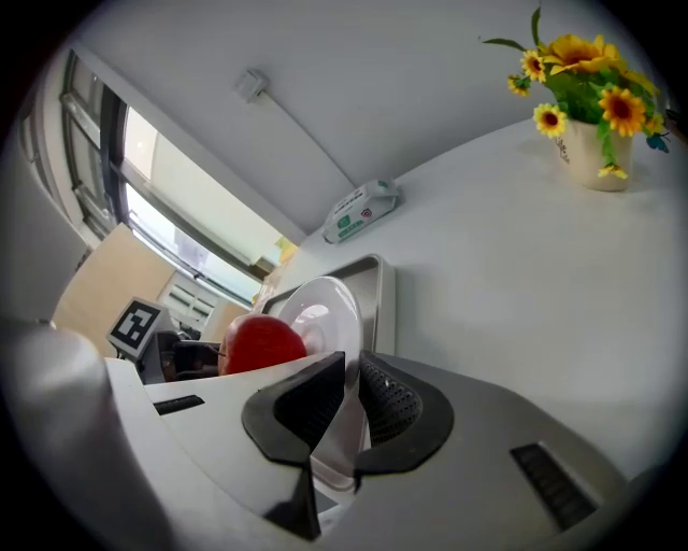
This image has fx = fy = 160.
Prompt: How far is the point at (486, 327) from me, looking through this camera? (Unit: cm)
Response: 11.3

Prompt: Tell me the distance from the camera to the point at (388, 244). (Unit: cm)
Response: 26.3

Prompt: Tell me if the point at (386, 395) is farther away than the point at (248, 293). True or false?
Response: false

